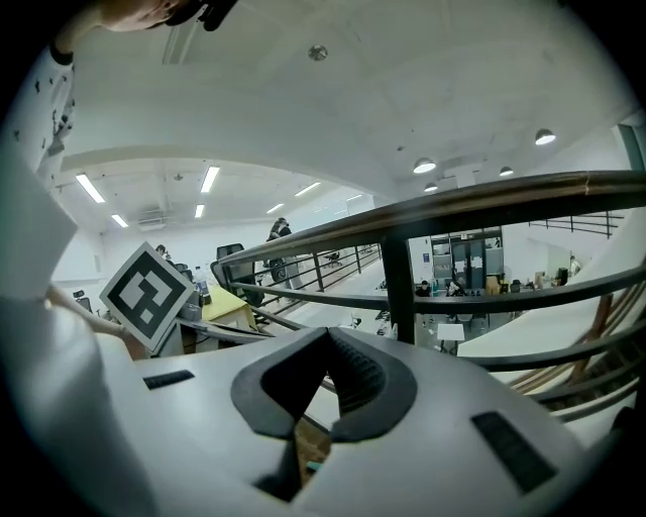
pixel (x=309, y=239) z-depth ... 46.9cm.
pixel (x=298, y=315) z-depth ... 191.5cm.
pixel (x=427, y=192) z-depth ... 480.5cm.
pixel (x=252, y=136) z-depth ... 156.5cm.
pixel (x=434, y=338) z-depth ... 355.0cm.
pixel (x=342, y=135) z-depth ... 263.3cm.
